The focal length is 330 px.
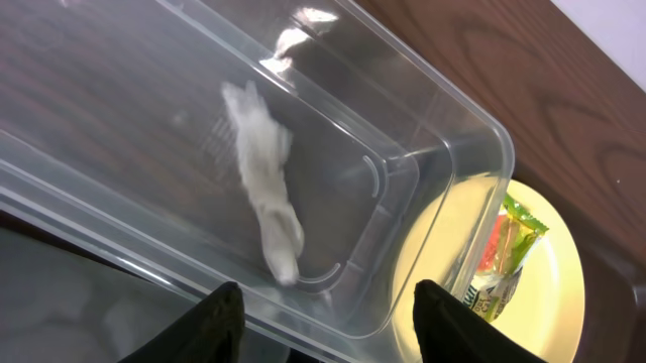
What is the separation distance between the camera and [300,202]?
22.8 cm

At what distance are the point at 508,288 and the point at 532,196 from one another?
0.261 ft

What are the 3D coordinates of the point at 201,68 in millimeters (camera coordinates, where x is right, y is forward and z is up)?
(-82, 215, 75)

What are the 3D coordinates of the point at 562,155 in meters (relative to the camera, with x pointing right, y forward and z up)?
(0.232, 0.317, 0.026)

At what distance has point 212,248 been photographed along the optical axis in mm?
207

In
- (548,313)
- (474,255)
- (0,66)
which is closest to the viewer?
(474,255)

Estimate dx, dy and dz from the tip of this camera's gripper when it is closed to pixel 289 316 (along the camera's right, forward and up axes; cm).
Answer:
(-2.2, 11.6, -5.3)

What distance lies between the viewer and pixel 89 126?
0.631ft

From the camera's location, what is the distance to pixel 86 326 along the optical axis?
0.184m

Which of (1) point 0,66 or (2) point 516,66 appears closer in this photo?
(1) point 0,66

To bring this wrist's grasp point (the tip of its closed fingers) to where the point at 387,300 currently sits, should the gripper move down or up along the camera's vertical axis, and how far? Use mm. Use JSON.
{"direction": "down", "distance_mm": 51}

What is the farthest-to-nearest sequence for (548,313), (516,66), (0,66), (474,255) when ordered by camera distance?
(516,66) → (548,313) → (0,66) → (474,255)

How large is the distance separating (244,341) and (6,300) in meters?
0.130

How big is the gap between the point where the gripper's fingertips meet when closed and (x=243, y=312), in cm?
2.6

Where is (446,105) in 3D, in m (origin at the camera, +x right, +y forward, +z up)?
(0.061, 0.165, 0.039)

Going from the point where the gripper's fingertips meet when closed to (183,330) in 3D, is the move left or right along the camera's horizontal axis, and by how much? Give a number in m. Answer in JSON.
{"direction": "left", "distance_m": 0.028}

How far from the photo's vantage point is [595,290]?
31.3 centimetres

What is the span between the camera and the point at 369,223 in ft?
0.793

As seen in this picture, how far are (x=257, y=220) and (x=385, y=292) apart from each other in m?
0.105

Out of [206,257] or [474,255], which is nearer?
[474,255]

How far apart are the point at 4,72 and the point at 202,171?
0.387 ft

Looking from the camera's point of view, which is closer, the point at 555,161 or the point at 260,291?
the point at 260,291

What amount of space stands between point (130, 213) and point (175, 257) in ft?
0.123

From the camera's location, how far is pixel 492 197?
159mm

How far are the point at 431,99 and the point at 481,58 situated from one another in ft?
0.558

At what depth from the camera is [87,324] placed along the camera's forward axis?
0.605ft

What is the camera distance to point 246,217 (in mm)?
215
